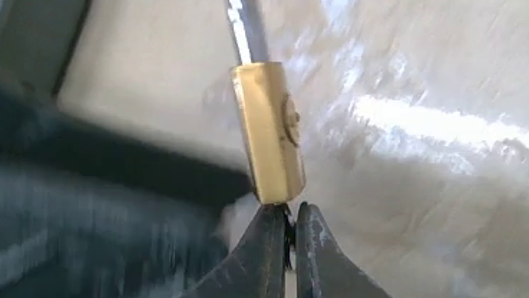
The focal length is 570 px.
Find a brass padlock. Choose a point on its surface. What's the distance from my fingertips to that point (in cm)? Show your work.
Where the fingertips would meet: at (291, 217), depth ≈ 14.9 cm
Brass padlock: at (271, 119), depth ≈ 12.0 cm
Ahead = object depth - fingertip depth = 12.0 - 14.9 = -2.9 cm
Right of the fingertips ≈ -0.4 cm
Down from the fingertips ≈ -2.4 cm
Distance = √(ahead² + right² + down²) = √((-2.9)² + (-0.4)² + (-2.4)²) = 3.8 cm
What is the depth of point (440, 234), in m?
0.202
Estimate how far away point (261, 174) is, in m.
0.123
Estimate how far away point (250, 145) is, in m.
0.122
